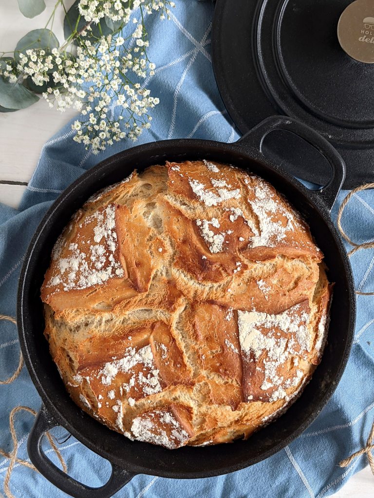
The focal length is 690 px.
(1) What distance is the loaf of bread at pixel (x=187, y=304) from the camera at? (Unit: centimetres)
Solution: Roughly 51.5 cm.
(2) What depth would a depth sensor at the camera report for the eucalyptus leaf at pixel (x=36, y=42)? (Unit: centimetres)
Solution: Roughly 60.6 cm.
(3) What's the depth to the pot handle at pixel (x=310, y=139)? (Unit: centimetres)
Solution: Roughly 55.5 cm.
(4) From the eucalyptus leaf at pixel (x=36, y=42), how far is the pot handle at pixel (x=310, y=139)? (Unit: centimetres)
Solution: Roughly 25.5 cm.
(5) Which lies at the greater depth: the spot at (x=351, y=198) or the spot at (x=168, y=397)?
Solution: The spot at (x=351, y=198).
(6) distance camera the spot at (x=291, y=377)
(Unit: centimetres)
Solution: Roughly 53.0 cm.
